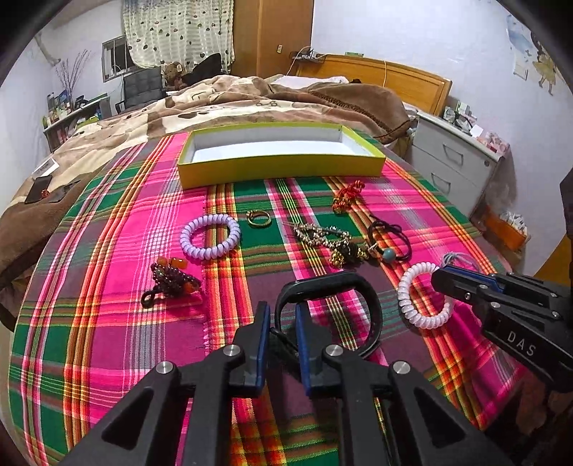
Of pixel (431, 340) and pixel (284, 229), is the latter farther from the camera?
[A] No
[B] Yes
B
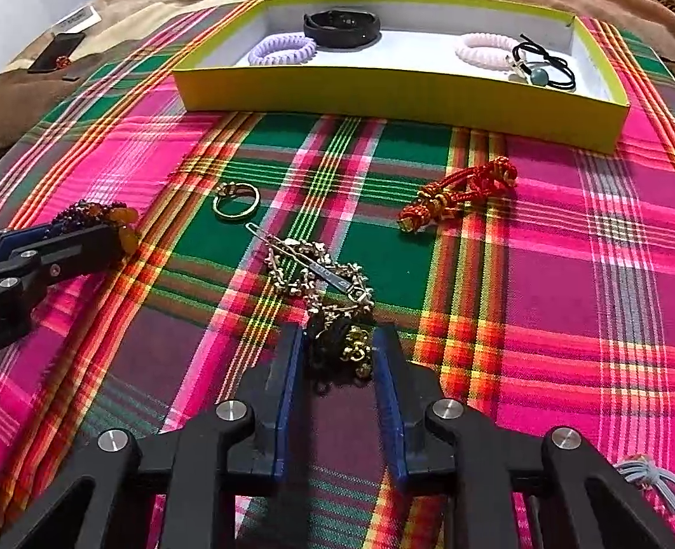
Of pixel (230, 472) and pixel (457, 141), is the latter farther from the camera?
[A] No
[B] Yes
B
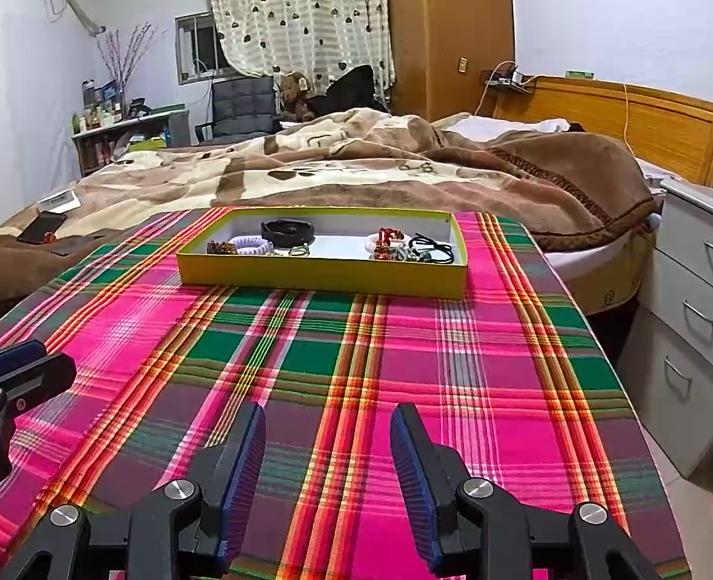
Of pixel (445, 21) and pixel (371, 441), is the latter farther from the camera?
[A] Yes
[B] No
B
